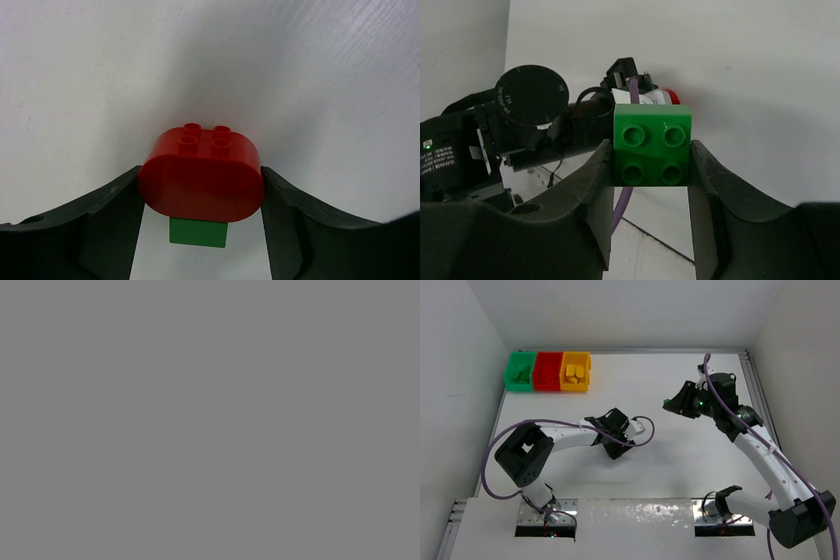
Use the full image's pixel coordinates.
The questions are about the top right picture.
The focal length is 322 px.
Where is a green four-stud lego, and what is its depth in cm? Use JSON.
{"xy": [653, 144], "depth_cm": 13.0}
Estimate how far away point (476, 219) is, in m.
0.036
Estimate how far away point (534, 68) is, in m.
0.258
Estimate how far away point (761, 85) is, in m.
0.366
